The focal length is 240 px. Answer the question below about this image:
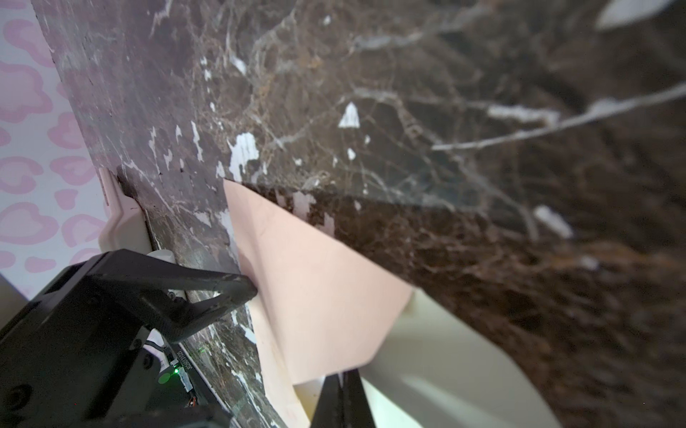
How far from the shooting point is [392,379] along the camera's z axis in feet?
0.28

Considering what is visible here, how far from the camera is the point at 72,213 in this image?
1.521ft

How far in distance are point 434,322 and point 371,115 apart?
56 mm

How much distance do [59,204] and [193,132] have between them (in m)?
0.55

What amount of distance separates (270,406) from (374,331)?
16.5 cm

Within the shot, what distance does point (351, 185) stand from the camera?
0.07m

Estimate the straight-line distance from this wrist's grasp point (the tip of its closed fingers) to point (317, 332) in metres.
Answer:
0.01

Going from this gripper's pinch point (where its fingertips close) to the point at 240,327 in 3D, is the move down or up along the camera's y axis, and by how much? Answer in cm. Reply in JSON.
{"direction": "down", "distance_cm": 2.8}

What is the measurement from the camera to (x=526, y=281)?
0.05m

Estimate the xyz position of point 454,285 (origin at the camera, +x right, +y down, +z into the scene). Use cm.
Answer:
(2.9, 1.7, 6.2)

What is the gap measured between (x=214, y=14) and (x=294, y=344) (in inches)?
5.47

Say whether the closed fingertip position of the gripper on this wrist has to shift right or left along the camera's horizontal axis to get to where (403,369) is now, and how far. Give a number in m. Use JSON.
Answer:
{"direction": "right", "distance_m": 0.022}

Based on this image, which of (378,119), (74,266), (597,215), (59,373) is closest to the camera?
(597,215)

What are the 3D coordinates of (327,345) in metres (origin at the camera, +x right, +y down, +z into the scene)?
(-0.006, 0.053, 0.104)

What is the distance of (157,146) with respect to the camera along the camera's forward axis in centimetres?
17.5

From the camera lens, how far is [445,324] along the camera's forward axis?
0.07m

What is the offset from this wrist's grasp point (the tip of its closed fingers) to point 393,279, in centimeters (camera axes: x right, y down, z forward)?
(1.7, -3.2, -2.1)

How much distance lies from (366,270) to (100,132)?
1.251 feet

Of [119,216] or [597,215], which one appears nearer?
[597,215]

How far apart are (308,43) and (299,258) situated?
71 mm

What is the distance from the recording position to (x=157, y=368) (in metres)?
0.15

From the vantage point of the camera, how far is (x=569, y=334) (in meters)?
0.05

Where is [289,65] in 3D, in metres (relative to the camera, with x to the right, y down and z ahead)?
(-0.016, -0.044, 0.075)

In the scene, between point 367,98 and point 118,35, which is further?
point 118,35

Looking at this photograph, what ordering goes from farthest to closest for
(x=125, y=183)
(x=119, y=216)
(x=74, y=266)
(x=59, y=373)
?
(x=125, y=183), (x=119, y=216), (x=74, y=266), (x=59, y=373)

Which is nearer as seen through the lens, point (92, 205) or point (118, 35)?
point (118, 35)

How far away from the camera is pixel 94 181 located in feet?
1.56
